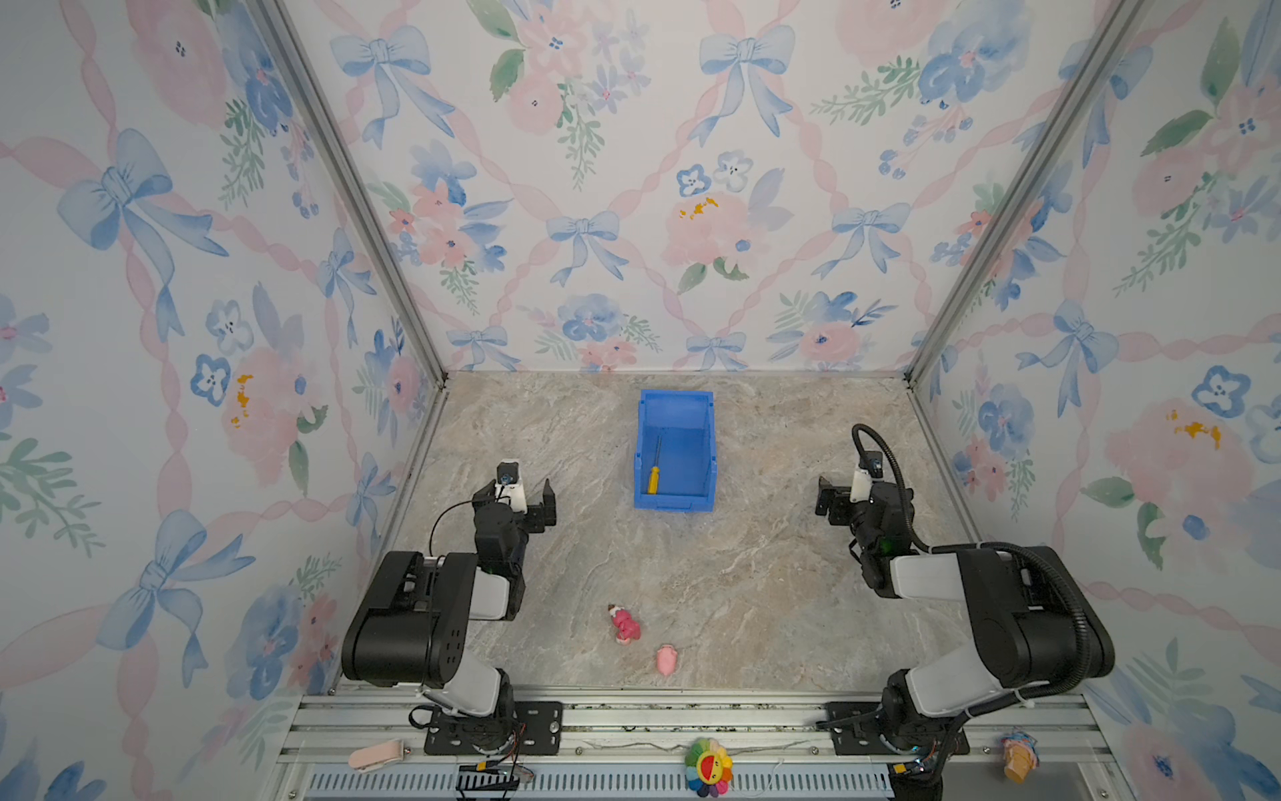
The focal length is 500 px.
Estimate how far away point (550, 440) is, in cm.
110.3
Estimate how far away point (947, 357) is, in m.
1.146
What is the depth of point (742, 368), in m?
1.256
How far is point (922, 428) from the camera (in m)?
1.131
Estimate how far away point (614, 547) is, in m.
0.945
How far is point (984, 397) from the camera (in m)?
1.015
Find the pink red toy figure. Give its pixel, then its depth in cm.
(627, 629), 81.9 cm
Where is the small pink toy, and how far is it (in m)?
(667, 658), 0.805 m
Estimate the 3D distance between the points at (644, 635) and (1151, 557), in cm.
73.0
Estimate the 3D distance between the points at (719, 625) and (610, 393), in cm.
57.9
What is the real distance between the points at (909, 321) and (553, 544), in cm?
92.8
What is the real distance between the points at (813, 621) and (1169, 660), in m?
0.450
